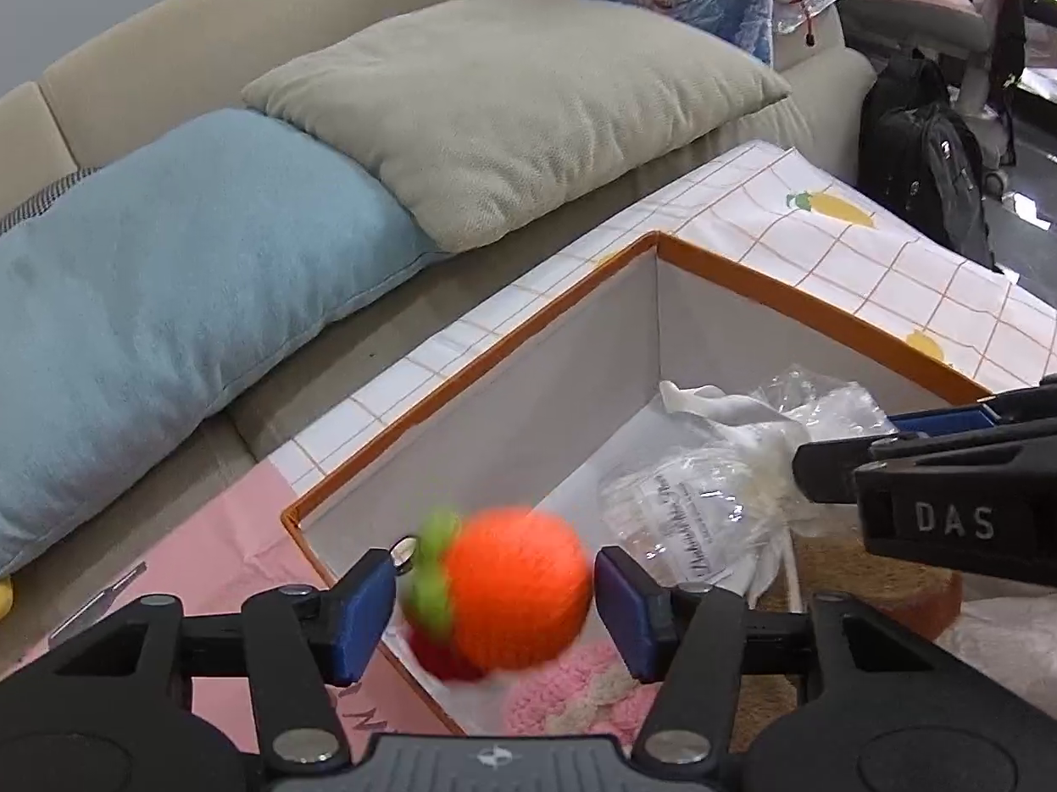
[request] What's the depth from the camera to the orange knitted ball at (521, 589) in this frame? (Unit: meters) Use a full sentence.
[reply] Along the camera's viewing axis, the orange knitted ball at (521, 589) is 0.128 meters out.
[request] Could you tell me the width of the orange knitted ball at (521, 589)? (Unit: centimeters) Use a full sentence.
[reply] Measured across, the orange knitted ball at (521, 589) comes to 3.1 centimeters.
